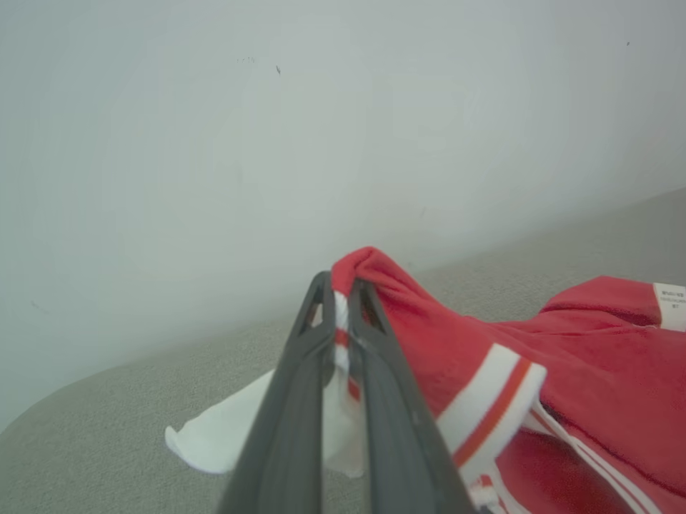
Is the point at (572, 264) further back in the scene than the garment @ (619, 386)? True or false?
true
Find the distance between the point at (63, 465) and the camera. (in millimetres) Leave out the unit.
260
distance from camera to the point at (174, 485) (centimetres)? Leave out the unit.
22.8
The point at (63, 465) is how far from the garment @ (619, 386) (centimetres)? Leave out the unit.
41.9
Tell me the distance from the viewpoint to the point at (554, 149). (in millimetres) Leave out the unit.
612
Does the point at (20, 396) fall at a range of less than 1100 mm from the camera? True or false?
true
